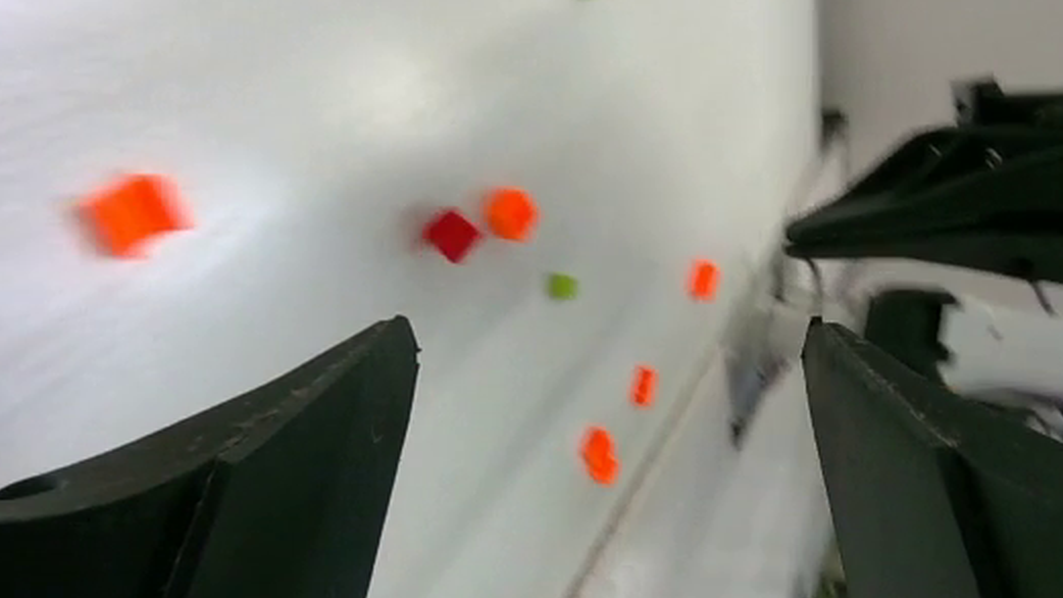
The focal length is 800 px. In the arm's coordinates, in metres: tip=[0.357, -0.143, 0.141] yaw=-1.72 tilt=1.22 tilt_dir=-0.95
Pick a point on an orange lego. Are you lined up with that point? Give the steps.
Orange lego: pixel (137, 207)
Where the gripper would land if lowered vertically: (150, 276)
Error right in the picture ≈ -0.003 m
Error up in the picture ≈ 0.019 m
Picture right, in the arm's axes = (cos(yaw), sin(yaw)) = (cos(-1.72), sin(-1.72)) = (-0.149, -0.989)
Picture up, in the arm's axes = (-sin(yaw), cos(yaw)) = (0.989, -0.149)
Move = error right × picture right + error up × picture up = -0.003 × (-0.149, -0.989) + 0.019 × (0.989, -0.149) = (0.019, 0.000) m
Target = tip + move = (0.357, -0.143) + (0.019, 0.000) = (0.376, -0.143) m
Length of the move = √(0.019² + 0.000²) = 0.019 m
Lined up (within 0.02 m)? 0.019 < 0.02, so yes
